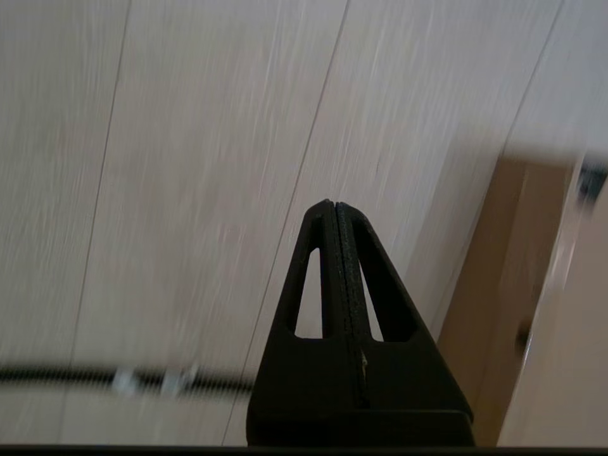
Quick one: depth of point [223, 63]? Reply in plain English. Point [223, 63] appears at a camera distance of 333mm.
How far away from the viewer does point [477, 174] sit? Reply in plain English. Point [477, 174] has a depth from the camera of 395mm.
i need the depth for point [157, 74]
Reply in plain English. Looking through the camera, point [157, 74] is about 327mm away.
What's the distance to point [135, 50] from the camera position? Reply in plain English. In this image, the depth of point [135, 50] is roughly 319mm.
Depth of point [178, 318] from the viewer? Reply in plain English. The z-distance from the camera to point [178, 318] is 391mm.
